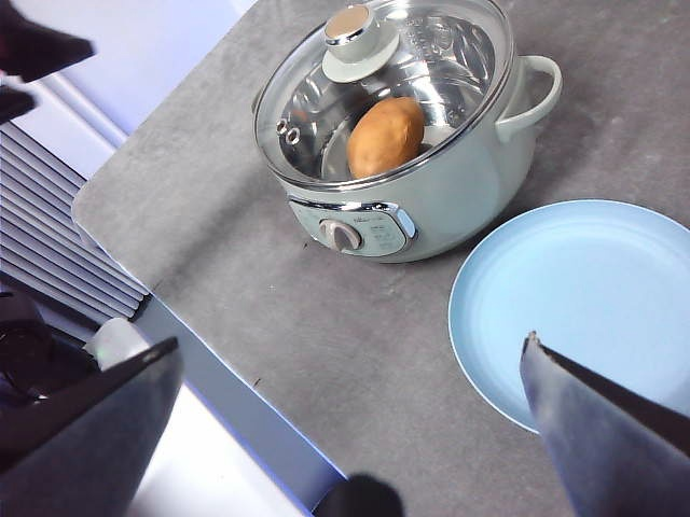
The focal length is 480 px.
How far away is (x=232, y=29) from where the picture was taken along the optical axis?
0.894 meters

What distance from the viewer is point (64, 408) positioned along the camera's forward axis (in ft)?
0.290

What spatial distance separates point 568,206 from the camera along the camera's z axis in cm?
42.0

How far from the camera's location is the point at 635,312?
0.372 m

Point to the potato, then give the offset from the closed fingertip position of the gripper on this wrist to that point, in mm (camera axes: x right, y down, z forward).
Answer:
(385, 136), offset (29, -136, 308)

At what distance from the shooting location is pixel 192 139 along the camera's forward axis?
757mm

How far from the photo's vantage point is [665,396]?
33.6 centimetres

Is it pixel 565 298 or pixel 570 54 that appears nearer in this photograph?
pixel 565 298

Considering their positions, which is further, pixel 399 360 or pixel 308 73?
pixel 308 73

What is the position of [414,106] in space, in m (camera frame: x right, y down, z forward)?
(0.057, -0.143, 0.459)

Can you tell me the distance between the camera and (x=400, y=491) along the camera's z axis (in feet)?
1.246

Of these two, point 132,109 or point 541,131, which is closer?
point 541,131

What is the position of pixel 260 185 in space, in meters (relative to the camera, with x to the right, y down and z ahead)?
(-0.122, -0.093, 0.636)

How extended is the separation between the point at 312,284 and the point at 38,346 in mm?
288

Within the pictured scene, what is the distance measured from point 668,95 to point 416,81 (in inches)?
9.49

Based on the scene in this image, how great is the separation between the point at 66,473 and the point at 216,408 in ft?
1.417

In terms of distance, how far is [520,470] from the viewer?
35.4cm

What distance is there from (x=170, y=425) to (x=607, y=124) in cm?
52.9
